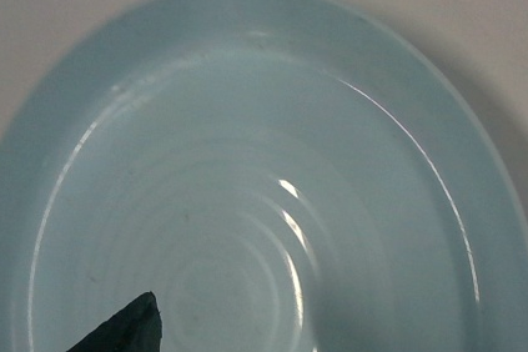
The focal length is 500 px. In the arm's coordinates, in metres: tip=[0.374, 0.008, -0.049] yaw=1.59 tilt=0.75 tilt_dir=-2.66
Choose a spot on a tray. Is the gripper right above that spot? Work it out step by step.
Tray: at (251, 252)
Going straight down, the gripper lands at: (399, 305)
Offset right in the image ~ -0.044 m
Offset up in the image ~ 0.013 m
Image right, in the arm's axes = (cos(yaw), sin(yaw)) = (cos(1.59), sin(1.59)) = (-0.019, 1.000)
Image up, in the arm's axes = (-sin(yaw), cos(yaw)) = (-1.000, -0.019)
Move = offset right * image right + offset up * image up = -0.044 * (-0.019, 1.000) + 0.013 * (-1.000, -0.019) = (-0.012, -0.044) m
Target = tip + move = (0.374, 0.008) + (-0.012, -0.044) = (0.362, -0.036) m
Length of the move = sqrt((-0.012)**2 + (-0.044)**2) = 0.046 m
Lined up (within 0.02 m)? 0.046 >= 0.02, so no
